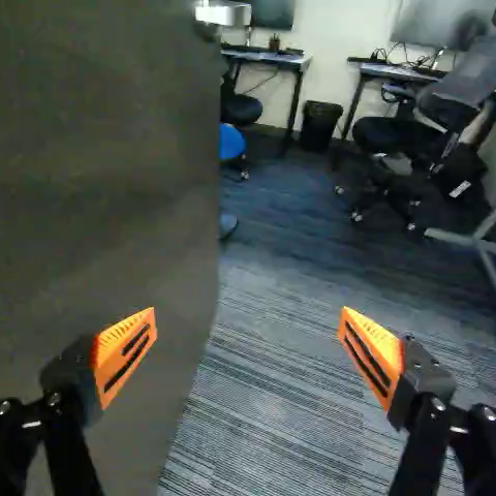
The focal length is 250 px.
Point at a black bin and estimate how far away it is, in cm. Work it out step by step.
Location: (319, 124)
Endpoints: (301, 124), (334, 129)
Span in pixels = sqrt((334 - 301)**2 + (129 - 124)**2) = 33 px
Actual span ~ 32.6 cm
Distance from the camera = focal length * actual span / span in pixels = 250 * 32.6 / 33 = 247.0 cm
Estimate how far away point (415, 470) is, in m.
0.078
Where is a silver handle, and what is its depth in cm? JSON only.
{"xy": [223, 13], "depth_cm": 34.8}
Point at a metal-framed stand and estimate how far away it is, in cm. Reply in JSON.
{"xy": [491, 249], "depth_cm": 146.6}
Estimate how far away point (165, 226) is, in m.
0.414
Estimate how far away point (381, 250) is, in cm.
151.2
